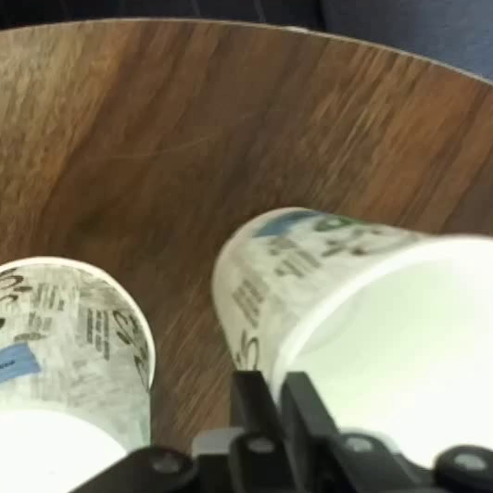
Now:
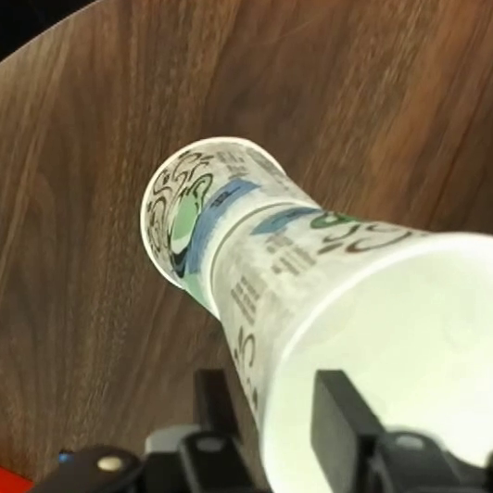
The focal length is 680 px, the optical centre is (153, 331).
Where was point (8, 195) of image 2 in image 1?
out of view
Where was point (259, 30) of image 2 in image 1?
[126, 137]
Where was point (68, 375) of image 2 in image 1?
out of view
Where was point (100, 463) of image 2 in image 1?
on the gripper
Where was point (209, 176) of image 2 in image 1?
out of view
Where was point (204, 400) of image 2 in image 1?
on the gripper
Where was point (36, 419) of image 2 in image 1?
out of view
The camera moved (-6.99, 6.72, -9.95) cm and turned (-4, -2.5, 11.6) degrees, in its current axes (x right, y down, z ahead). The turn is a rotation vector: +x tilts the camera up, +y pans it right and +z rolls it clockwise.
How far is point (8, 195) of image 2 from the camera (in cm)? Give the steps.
Same point in image 1: out of view, so can't triangulate
Depth by eye ≈ 36.3 cm
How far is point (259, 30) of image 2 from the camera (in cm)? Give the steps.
Same point in image 1: (126, 137)
Lens distortion: small
Corrected for the turn = (126, 137) rotated by (4, 2.5, -11.6) degrees = (111, 92)
Disparity in x = 111 − 259 = -148 px
Pixels from centre = 111 − 153 = -42 px
Depth = (focal length × move right − pixels from centre × move ahead) ÷ disparity = (680 × (-6.99) − (-42) × (-9.95)) ÷ (-148) = (-4753.2 − 417.9) ÷ (-148) = -5171.1 ÷ (-148) = 34.9 cm
